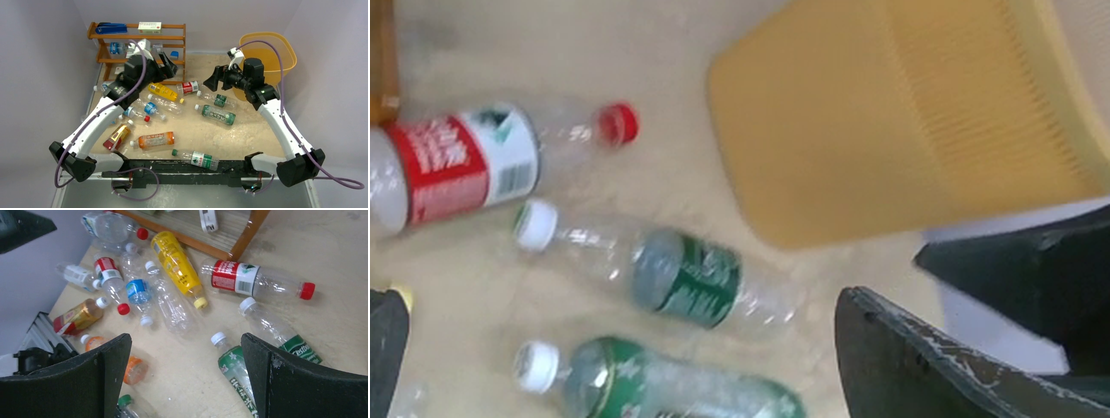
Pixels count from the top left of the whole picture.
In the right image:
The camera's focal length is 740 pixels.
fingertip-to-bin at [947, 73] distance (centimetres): 38
